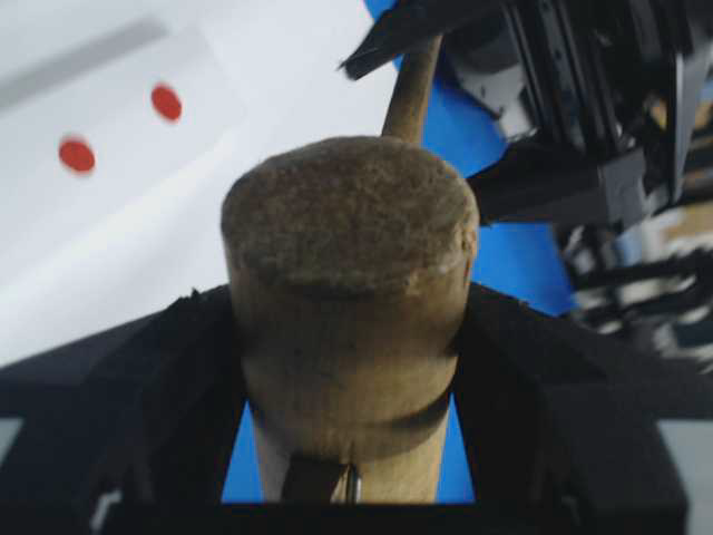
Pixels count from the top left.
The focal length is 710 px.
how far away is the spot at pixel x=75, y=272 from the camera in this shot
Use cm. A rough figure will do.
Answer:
31 centimetres
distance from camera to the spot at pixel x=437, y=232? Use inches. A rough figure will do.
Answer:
4 inches
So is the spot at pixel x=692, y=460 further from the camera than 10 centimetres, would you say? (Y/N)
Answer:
N
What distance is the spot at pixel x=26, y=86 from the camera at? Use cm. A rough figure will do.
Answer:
30 centimetres
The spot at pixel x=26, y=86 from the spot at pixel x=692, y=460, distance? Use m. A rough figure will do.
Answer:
0.29 metres
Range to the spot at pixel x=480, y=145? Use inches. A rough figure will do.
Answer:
26 inches
